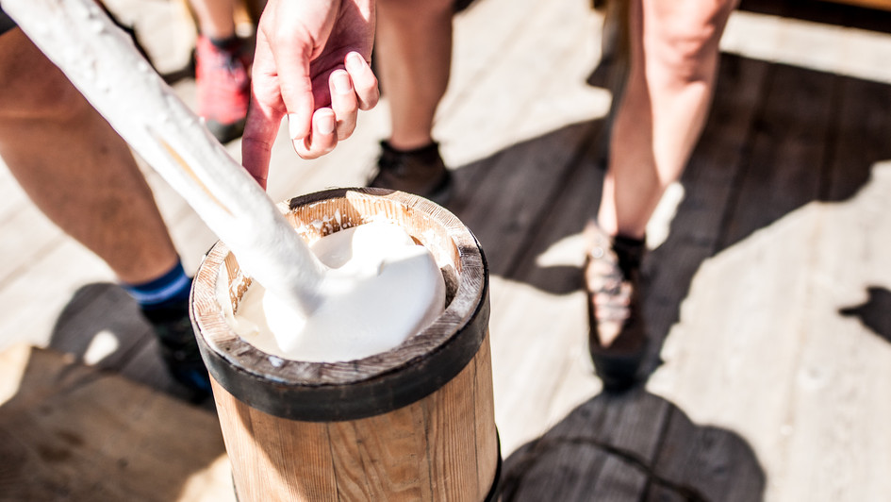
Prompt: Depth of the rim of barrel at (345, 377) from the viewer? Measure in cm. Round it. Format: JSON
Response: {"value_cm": 72}

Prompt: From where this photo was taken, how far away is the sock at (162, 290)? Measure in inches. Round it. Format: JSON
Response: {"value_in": 47}

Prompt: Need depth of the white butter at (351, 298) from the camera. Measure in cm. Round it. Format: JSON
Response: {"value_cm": 79}

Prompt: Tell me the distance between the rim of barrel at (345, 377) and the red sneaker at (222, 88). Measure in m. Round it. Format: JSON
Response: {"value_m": 1.11}

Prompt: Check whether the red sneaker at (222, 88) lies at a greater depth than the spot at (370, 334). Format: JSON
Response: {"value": true}

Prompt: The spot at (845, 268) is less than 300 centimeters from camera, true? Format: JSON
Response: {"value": true}

